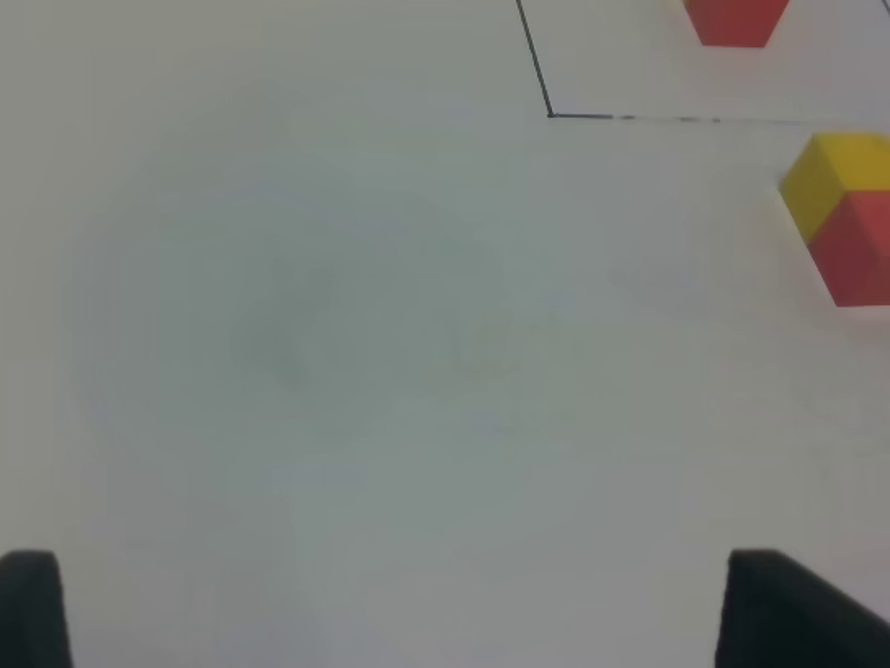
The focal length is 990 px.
> how far forward along the tool axis is the yellow block at x=836, y=164 relative to the finger tips
Roughly is fine. Tell me briefly.
Estimated 38 centimetres.
> Is the yellow block at x=836, y=164 left or right of the gripper, and by how much? Roughly is fine. Answer in a sentence.
That's 22 centimetres right.
